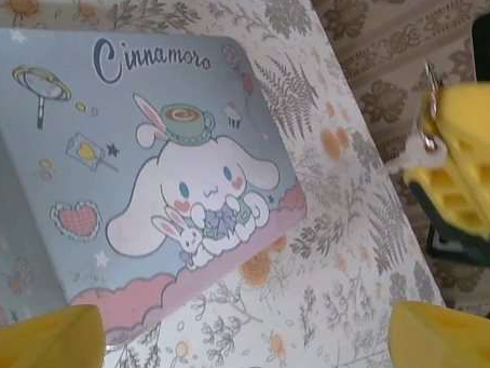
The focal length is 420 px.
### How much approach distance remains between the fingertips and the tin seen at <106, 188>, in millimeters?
80 mm.

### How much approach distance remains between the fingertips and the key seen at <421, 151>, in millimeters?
67 mm.

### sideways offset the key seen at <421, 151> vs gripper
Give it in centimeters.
6.3 cm right.

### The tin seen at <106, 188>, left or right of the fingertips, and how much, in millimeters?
56 mm left.

